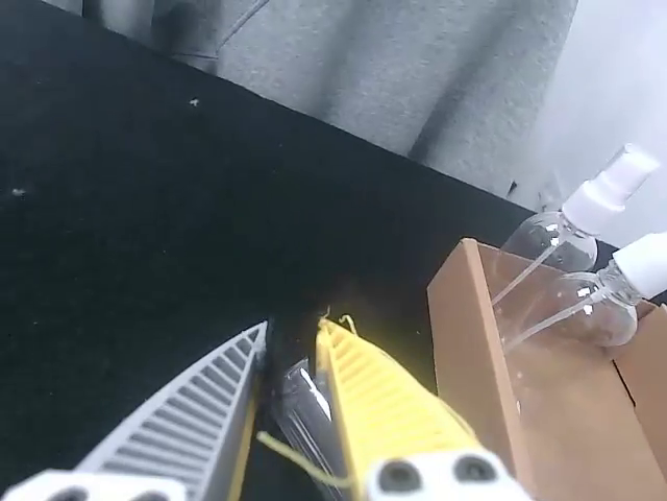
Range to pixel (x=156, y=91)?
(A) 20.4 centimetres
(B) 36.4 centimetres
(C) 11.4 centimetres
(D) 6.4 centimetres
B
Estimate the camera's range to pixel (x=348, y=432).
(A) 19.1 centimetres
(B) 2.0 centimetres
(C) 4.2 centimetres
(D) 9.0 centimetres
D
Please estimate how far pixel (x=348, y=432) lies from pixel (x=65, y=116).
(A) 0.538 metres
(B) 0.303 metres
B
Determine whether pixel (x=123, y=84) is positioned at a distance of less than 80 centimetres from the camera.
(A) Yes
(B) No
A
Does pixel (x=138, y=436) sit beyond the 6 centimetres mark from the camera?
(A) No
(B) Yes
B
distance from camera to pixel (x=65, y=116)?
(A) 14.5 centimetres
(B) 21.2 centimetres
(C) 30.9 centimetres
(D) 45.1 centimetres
C
